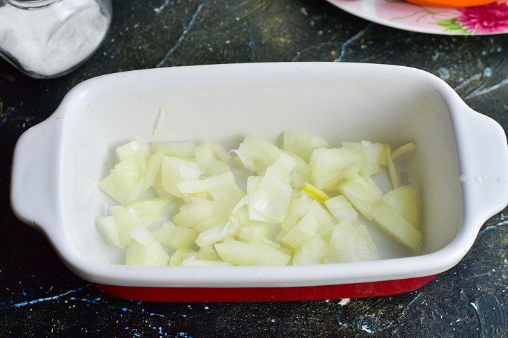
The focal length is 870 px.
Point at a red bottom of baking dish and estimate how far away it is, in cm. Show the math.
Position in the image: (266, 291)
Endpoints: (102, 291), (433, 275)
Span in pixels = √((433 - 102)² + (291 - 275)²) = 331 px
True span ≈ 14.1 cm
Depth = focal length × true span / span in pixels = 870 × 14.1 / 331 = 37.1 cm
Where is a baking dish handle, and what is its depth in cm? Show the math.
Position in the image: (37, 176)
Endpoints: (34, 226), (42, 122)
Span in pixels = √((42 - 34)² + (226 - 122)²) = 104 px
True span ≈ 4.4 cm
Depth = focal length × true span / span in pixels = 870 × 4.4 / 104 = 36.8 cm
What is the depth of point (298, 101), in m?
0.404
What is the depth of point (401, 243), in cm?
39.9
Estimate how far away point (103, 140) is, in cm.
40.9
